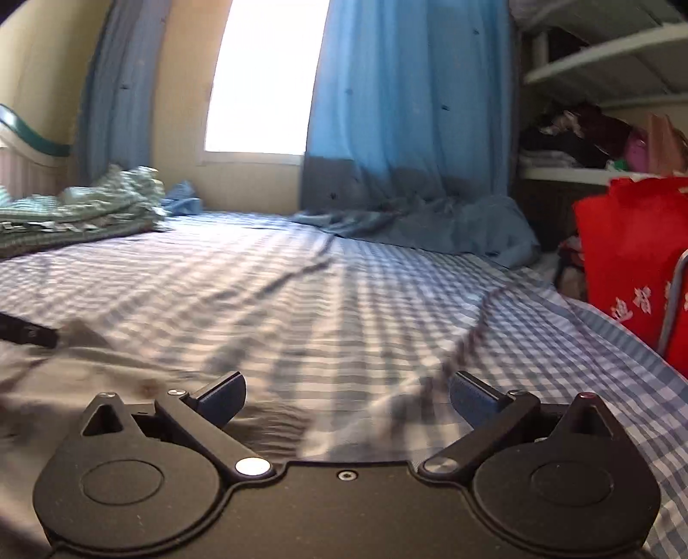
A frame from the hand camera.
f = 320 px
Input: how far between the point at column 256, row 209 and the point at column 211, row 85
Options: 209.6 centimeters | 117.8 centimeters | 66.2 centimeters | 373.0 centimeters
Output: 66.2 centimeters
Input: What depth would a depth sensor at the camera report for the point at column 612, row 267?
Options: 83.9 centimeters | 43.7 centimeters | 22.8 centimeters
Output: 43.7 centimeters
Input: Depth of the point at column 434, row 219 from the viewer?
Options: 119.1 centimeters | 55.6 centimeters
Output: 119.1 centimeters
Input: How far does the camera sit from the point at column 207, row 36?
Options: 179.5 centimeters | 106.0 centimeters
Output: 106.0 centimeters
Input: From the viewpoint of this shot, is the point at column 211, row 85 under 50 centimeters away?
Options: No | Yes
Output: No
